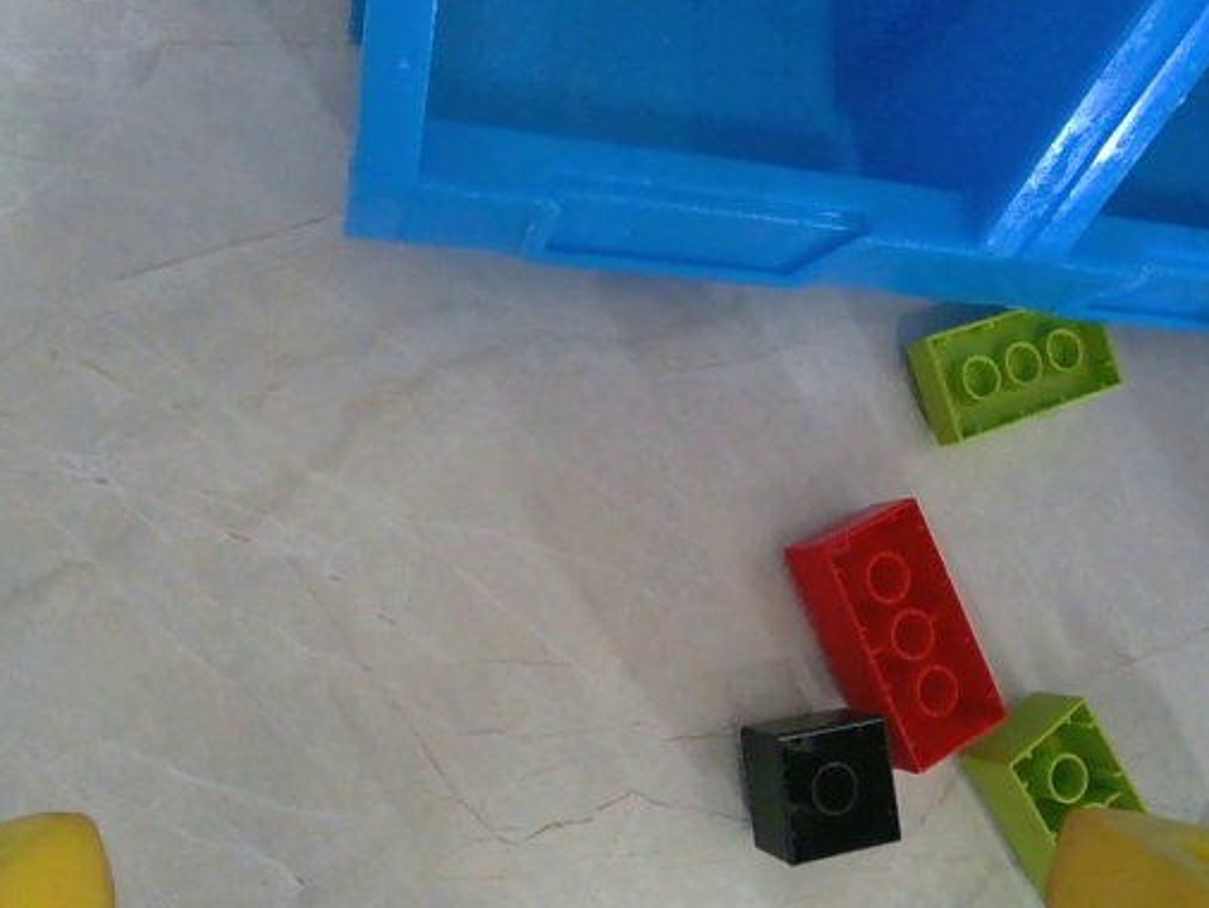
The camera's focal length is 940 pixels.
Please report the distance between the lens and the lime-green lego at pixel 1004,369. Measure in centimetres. ~26.9 centimetres
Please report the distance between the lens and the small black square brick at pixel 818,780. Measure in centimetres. ~23.0 centimetres
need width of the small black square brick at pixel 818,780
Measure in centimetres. ~3.6 centimetres
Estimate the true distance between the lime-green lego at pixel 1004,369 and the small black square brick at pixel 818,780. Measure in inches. ~5.1 inches
